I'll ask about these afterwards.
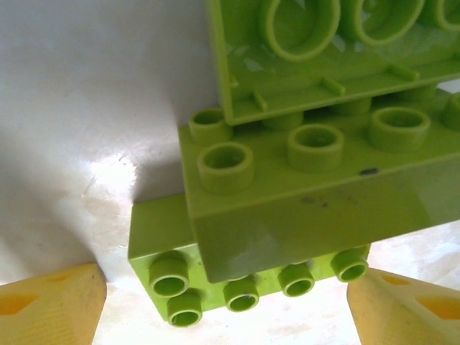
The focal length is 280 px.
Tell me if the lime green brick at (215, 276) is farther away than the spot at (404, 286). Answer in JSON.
{"answer": false}

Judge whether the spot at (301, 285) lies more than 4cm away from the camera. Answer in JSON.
{"answer": true}

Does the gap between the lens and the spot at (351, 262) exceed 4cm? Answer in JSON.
{"answer": true}

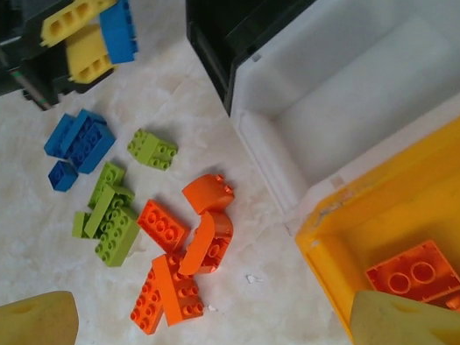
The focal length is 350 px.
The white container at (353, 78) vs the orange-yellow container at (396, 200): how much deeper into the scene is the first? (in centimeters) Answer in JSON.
{"answer_cm": 5.5}

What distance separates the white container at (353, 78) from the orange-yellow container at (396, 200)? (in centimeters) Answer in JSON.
{"answer_cm": 11.4}

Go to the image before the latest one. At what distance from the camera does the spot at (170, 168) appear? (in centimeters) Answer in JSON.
{"answer_cm": 7.4}

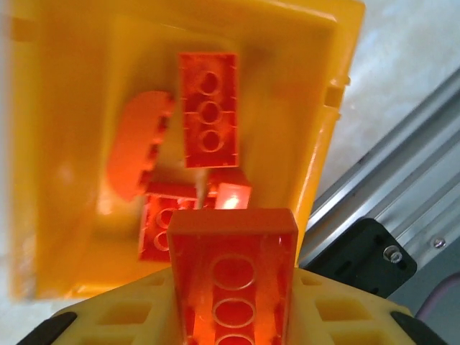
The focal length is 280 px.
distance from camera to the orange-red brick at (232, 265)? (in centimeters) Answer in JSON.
{"answer_cm": 6.9}

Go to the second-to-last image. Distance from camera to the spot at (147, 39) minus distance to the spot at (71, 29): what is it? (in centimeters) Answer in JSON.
{"answer_cm": 21.1}

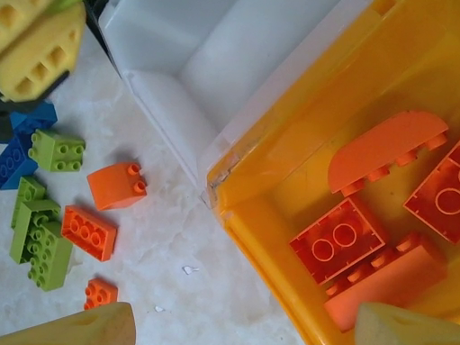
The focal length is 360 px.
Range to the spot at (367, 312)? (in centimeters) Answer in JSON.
{"answer_cm": 8.3}

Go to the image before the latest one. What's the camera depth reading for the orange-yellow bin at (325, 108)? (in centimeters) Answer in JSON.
{"answer_cm": 11.4}

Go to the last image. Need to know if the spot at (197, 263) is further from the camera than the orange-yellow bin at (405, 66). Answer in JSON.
{"answer": true}

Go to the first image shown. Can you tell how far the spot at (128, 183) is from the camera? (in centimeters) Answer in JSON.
{"answer_cm": 7.5}

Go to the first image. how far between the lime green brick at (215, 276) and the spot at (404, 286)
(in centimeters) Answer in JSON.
{"answer_cm": 5.6}

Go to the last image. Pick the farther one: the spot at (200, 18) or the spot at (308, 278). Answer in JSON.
{"answer": "spot at (200, 18)"}

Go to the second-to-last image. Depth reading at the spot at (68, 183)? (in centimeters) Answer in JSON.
{"answer_cm": 13.7}

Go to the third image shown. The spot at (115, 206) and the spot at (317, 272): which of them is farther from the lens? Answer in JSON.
{"answer": "spot at (317, 272)"}

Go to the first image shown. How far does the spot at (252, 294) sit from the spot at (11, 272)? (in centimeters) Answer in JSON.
{"answer_cm": 7.3}

